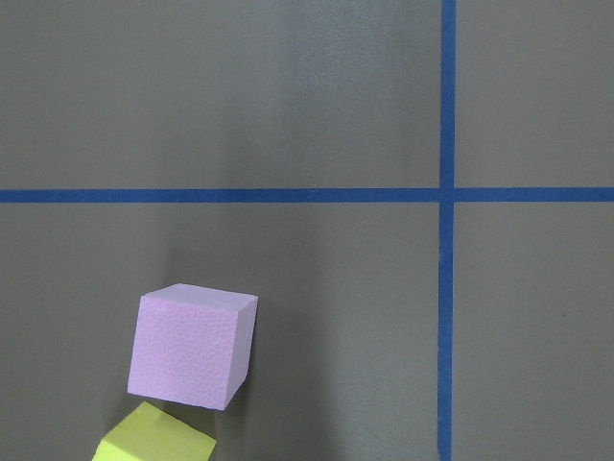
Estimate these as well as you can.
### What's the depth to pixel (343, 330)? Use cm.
32.3 centimeters

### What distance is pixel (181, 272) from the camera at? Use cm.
33.1 centimeters

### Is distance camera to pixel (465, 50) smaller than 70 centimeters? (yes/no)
yes

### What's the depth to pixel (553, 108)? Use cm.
30.9 centimeters

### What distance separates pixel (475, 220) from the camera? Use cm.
31.5 centimeters

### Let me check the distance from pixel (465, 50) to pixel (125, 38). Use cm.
25.0 centimeters

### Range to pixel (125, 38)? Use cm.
33.1 centimeters

